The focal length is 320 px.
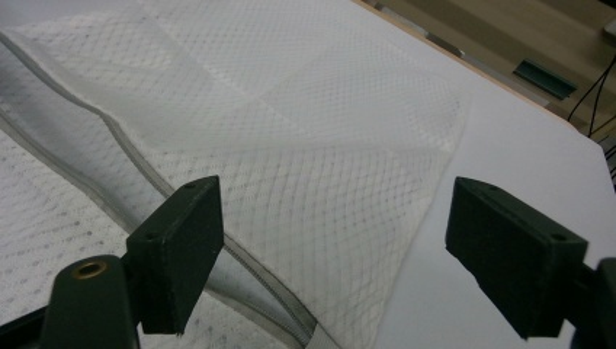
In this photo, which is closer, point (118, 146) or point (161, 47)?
point (118, 146)

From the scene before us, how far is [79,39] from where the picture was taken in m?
0.211

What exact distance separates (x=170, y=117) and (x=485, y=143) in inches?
10.52

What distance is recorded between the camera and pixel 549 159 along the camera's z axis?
0.308m

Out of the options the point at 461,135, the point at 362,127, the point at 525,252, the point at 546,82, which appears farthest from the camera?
the point at 546,82

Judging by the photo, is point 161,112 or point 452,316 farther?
point 161,112

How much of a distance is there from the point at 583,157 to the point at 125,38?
44.4cm

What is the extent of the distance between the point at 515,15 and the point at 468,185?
140.5cm

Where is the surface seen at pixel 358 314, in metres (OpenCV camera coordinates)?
(0.023, 0.065, 0.146)

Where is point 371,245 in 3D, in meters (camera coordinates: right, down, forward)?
(0.035, 0.039, 0.173)

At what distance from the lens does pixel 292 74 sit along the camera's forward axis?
0.264 meters

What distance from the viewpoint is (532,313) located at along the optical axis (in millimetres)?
69

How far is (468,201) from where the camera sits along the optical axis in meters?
0.090

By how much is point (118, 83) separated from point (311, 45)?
6.96 inches

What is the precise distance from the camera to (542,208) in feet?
0.828

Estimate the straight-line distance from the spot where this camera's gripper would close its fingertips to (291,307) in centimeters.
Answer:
5.7

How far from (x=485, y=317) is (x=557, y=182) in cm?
18.5

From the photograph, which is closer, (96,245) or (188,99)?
(96,245)

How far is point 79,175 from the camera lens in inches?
6.09

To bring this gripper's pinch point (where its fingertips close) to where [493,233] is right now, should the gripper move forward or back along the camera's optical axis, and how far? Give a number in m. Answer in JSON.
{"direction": "back", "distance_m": 0.032}

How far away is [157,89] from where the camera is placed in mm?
204

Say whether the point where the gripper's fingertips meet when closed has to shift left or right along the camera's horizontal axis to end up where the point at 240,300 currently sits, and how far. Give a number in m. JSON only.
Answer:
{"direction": "left", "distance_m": 0.038}

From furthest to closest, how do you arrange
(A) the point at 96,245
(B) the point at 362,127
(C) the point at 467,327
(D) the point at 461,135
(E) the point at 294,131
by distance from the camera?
(D) the point at 461,135 > (B) the point at 362,127 > (E) the point at 294,131 > (C) the point at 467,327 > (A) the point at 96,245

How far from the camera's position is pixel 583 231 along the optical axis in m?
0.250

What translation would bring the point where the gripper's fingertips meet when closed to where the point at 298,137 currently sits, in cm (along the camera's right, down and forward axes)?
(-1.5, -3.2, 10.7)

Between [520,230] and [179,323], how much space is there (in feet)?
0.256

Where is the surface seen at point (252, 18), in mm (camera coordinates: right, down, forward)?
(-53, -150, 303)
